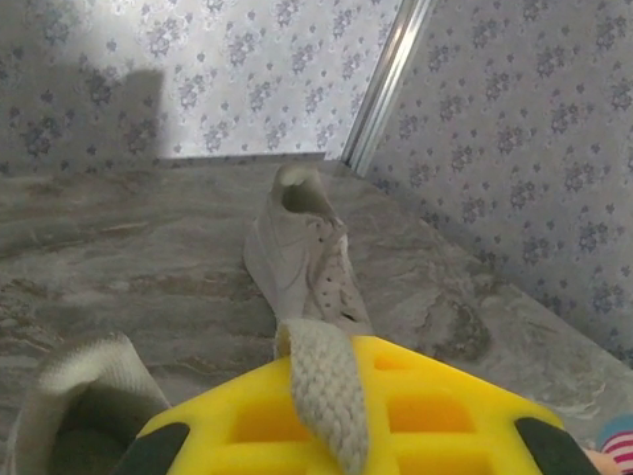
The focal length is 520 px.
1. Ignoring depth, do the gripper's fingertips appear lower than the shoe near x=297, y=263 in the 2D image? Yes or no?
yes
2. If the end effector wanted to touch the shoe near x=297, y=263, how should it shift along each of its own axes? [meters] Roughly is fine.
0.04 meters left; 0.19 meters down; 0.30 meters forward
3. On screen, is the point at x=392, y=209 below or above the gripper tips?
above
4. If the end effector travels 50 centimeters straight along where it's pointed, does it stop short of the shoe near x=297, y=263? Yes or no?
no
